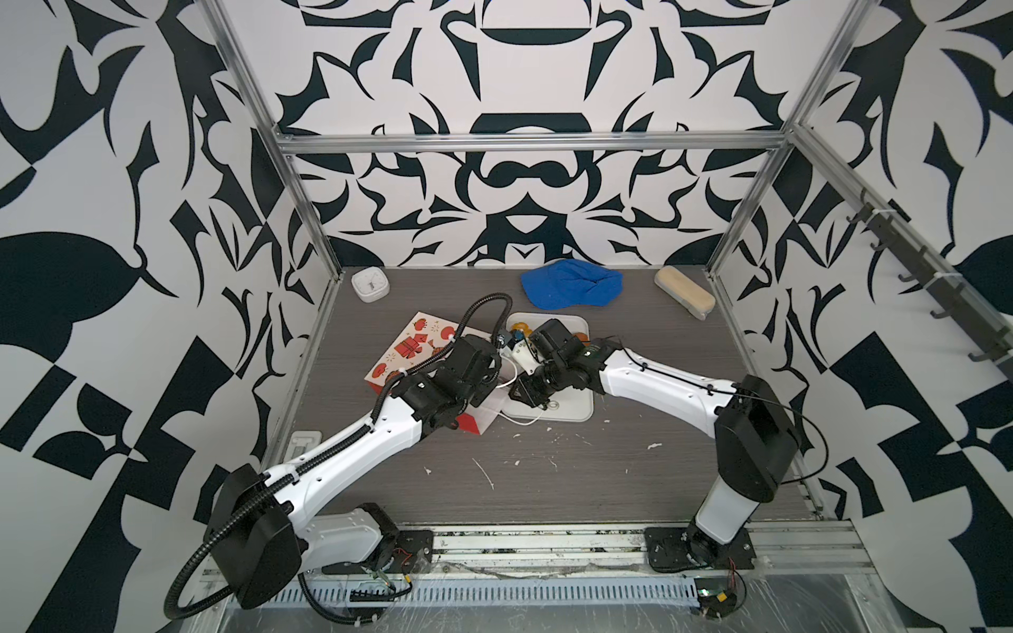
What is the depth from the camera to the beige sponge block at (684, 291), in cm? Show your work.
Actual size ≈ 18.9 cm
Edge pixels: (658, 269), (711, 313)
Size in pixels = √((711 − 658)² + (313 − 269)²) = 69 px
Focal length ≈ 400 px
Depth = focal length × actual size ÷ size in pixels = 400 × 18.9 ÷ 69 = 109.6 cm
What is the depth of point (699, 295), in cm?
113.2
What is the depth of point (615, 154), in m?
0.998
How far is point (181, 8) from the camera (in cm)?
69.7
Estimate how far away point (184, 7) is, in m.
0.706
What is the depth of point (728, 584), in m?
0.720
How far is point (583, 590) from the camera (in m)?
0.716
